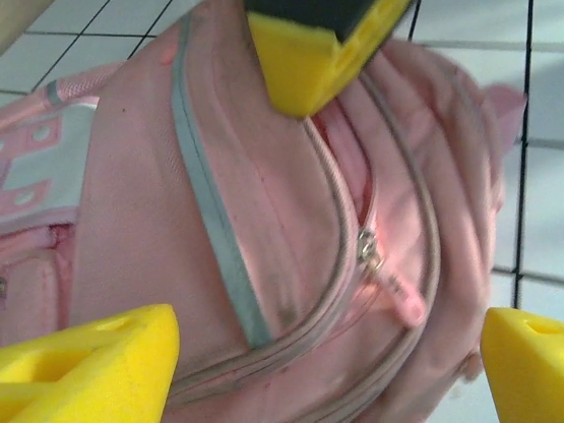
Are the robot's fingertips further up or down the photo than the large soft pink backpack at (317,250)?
Down
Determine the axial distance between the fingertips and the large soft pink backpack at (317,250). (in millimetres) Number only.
58
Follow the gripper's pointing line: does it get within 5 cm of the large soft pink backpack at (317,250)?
Yes
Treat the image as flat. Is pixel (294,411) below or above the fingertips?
Below
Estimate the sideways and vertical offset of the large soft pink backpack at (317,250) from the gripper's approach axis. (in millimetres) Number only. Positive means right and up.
-4, -20
